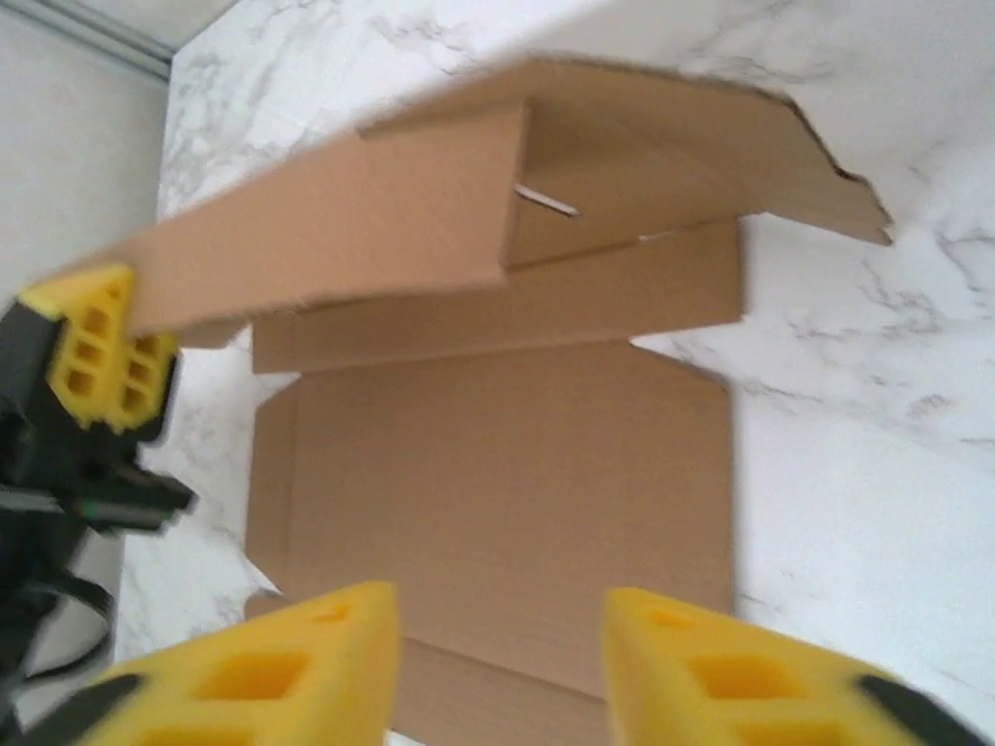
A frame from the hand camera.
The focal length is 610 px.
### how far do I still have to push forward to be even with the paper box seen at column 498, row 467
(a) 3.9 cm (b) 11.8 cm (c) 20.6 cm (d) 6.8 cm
(c) 20.6 cm

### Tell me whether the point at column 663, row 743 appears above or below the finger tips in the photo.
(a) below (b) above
(a) below

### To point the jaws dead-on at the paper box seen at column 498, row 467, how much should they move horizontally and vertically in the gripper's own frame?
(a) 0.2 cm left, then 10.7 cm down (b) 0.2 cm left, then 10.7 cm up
(a) 0.2 cm left, then 10.7 cm down

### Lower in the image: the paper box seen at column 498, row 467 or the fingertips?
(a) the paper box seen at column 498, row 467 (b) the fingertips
(b) the fingertips

